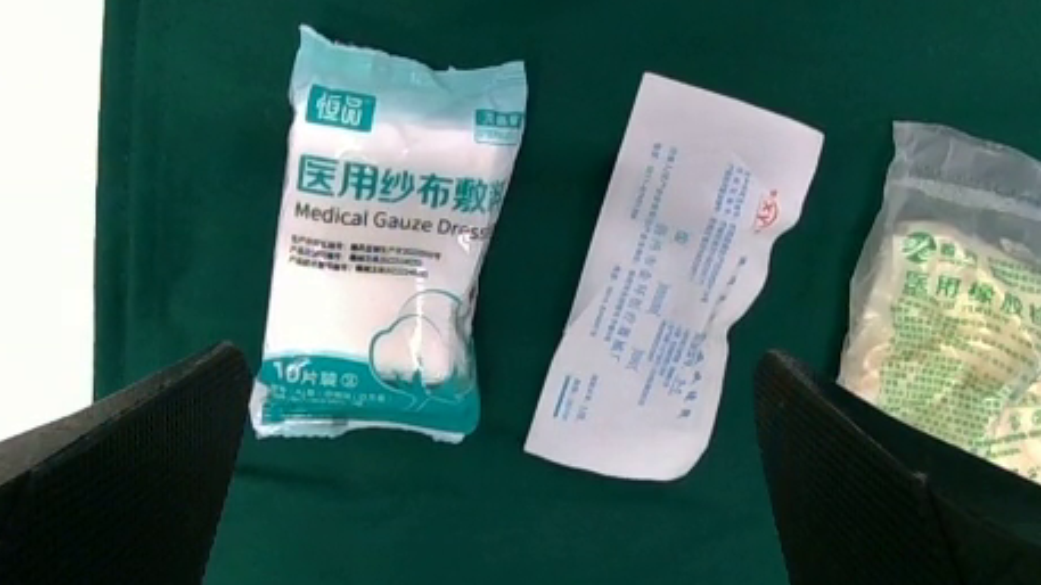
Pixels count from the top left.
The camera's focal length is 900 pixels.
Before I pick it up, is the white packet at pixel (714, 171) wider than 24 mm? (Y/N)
Y
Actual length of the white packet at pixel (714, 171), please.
114 mm
